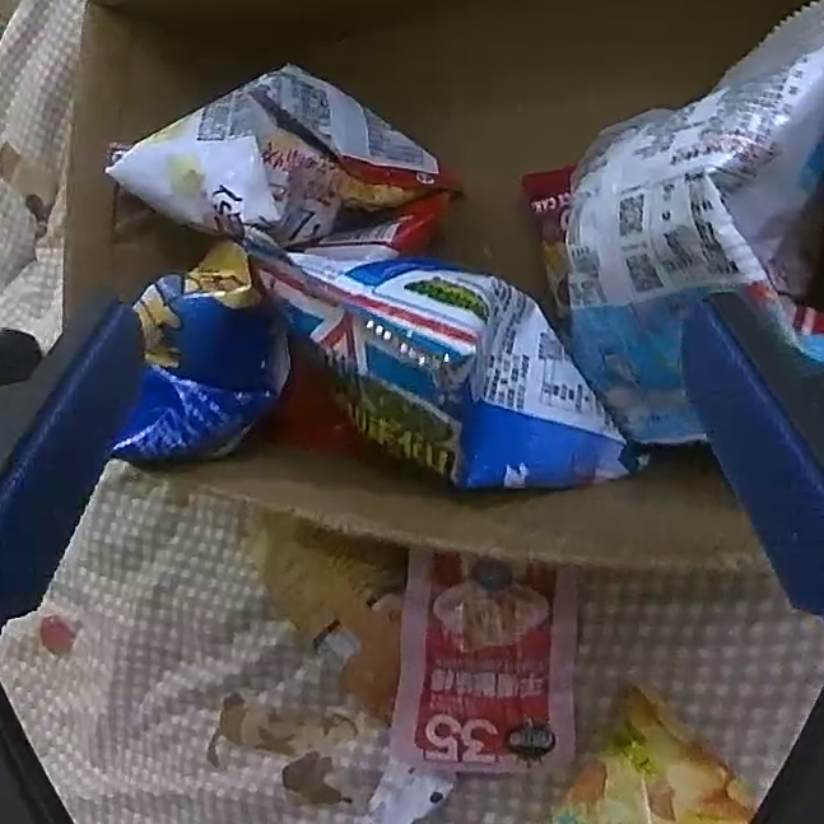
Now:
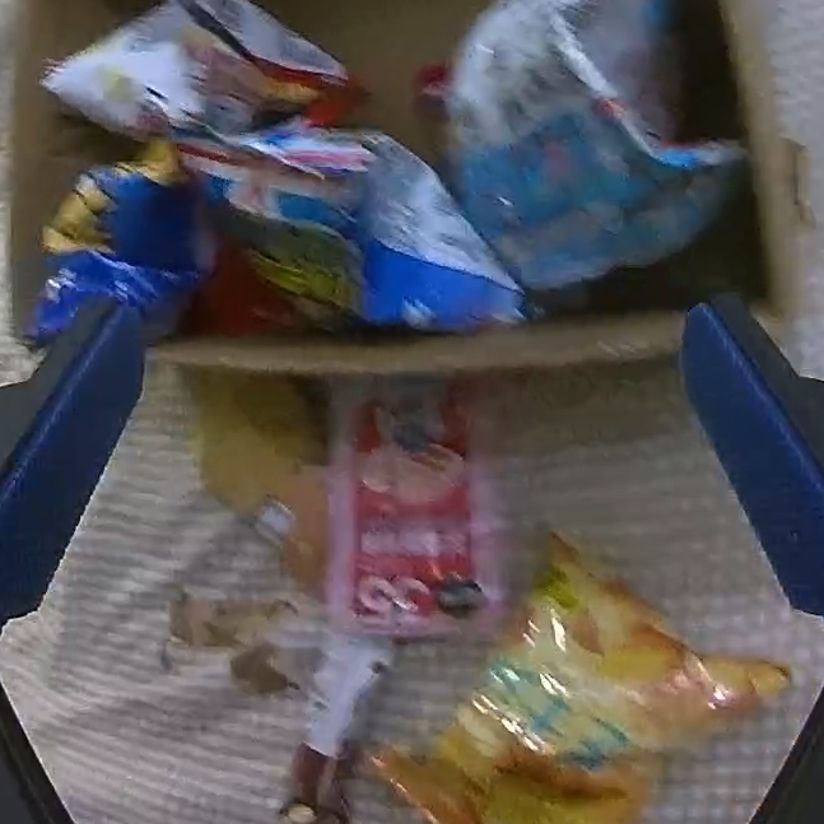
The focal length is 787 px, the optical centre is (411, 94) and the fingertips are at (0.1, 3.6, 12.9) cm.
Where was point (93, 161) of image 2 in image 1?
[158, 254]
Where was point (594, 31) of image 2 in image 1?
[745, 195]
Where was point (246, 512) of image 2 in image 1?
[308, 629]
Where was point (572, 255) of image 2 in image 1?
[690, 418]
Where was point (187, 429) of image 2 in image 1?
[249, 529]
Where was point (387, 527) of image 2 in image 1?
[459, 667]
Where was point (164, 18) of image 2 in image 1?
[241, 111]
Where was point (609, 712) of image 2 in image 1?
out of view
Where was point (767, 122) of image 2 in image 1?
out of view
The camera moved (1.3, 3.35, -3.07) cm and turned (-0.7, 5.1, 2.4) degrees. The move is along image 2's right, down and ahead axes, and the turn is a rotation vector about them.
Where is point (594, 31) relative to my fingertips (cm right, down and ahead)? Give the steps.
Match in image 1: (745, 195)
Lens distortion: large, but it has little effect on this depth
Corrected for the turn = (745, 195) rotated by (0.7, -5.1, -2.4) degrees = (668, 170)
Disparity in y = 170 - 31 = 139 px
Pixels from centre = 170 - 94 = 76 px
Depth = (focal length · move down - pixels from centre · move ahead) / disparity = (787 · 3.35 - 76 · (-3.07)) / 139 = (2636.45 - (-233.32)) / 139 = 2869.77 / 139 = 20.6 cm
Right of the camera = (x - centre x) · depth / focal length = (594 - 411) · 20.6 / 787 = 4.8 cm
Down from the camera = (y - centre y) · depth / focal length = (31 - 94) · 20.6 / 787 = -1.6 cm
From the fingertips = (right, down, depth) - fingertips = (4.8, -1.6, 20.6) - (0.1, 3.6, 12.9) = (4.7, -5.2, 7.7) cm
Between the fingers? no
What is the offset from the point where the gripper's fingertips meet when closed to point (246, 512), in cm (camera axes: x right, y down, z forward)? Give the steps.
Match in image 1: (308, 629)
Lens distortion: too large to triangulate
Estimated depth ≈ 25.8 cm
Right of the camera ≈ -6.1 cm
Down from the camera ≈ 15.5 cm
From the fingertips = (right, down, depth) - fingertips = (-6.1, 15.5, 25.8) - (0.1, 3.6, 12.9) = (-6.2, 11.9, 12.9) cm
Between the fingers? no
